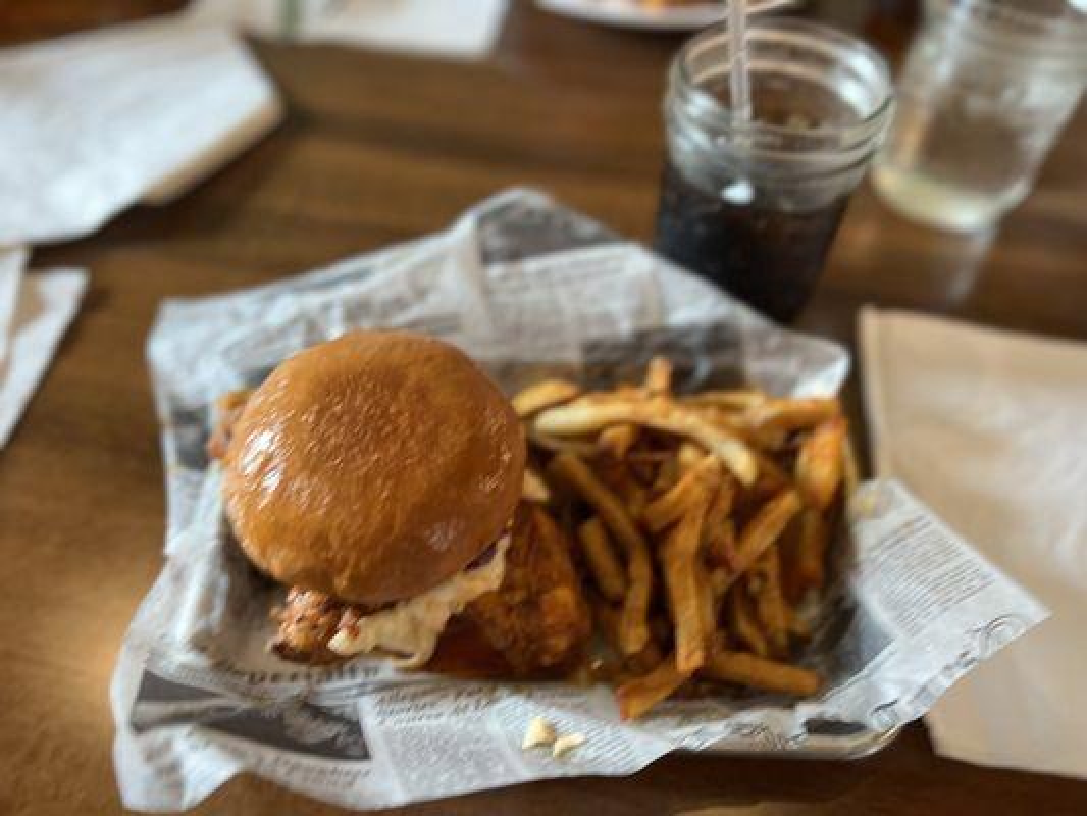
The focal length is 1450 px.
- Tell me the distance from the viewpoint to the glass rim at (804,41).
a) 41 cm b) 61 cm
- b
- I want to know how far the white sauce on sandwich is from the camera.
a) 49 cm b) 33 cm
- a
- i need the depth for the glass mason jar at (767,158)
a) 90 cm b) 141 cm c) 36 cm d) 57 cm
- d
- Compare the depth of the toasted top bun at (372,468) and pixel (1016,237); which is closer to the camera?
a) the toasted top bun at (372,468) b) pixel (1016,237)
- a
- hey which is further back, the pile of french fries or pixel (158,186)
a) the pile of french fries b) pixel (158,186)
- b
